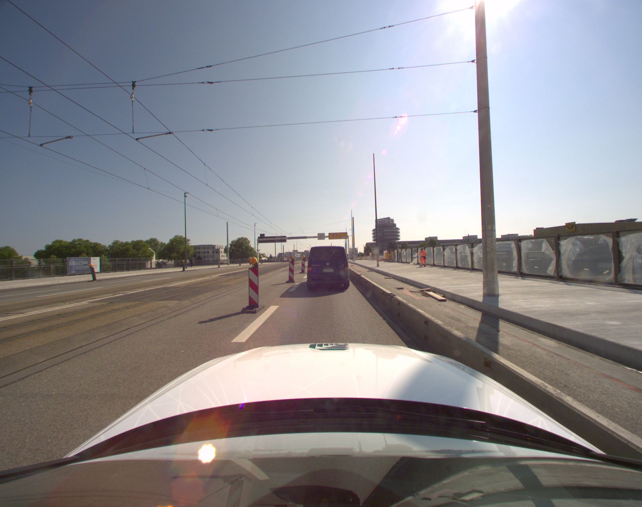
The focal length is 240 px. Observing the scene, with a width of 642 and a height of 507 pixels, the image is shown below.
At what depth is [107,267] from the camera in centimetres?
3007

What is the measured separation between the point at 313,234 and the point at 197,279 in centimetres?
6039

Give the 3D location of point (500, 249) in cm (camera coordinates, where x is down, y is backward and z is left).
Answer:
(-16, -1336, -976)

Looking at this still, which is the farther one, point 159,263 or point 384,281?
point 159,263

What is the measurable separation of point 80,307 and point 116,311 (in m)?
1.37

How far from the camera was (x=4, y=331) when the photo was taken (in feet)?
15.1

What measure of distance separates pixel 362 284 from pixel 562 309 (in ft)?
21.7

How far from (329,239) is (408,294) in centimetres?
6508

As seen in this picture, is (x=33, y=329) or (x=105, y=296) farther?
(x=105, y=296)

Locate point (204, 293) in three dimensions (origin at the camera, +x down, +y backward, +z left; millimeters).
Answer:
(1514, -8855, 4444)

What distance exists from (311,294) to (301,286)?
2532 mm

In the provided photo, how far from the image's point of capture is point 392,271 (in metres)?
18.4

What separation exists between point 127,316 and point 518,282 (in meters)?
13.0

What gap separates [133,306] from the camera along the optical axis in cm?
669

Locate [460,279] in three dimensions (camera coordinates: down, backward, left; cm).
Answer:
(129, -1143, -642)

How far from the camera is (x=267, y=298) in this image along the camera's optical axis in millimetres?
8536

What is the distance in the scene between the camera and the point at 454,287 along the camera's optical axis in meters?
9.41

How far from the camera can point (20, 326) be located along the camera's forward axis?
487 centimetres

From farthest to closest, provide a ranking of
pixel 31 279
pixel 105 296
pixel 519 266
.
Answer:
pixel 31 279, pixel 519 266, pixel 105 296

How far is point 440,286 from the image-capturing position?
9.75 metres

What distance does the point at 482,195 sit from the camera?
7680 mm

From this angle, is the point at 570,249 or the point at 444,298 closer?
the point at 444,298

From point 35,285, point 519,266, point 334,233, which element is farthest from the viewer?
point 334,233
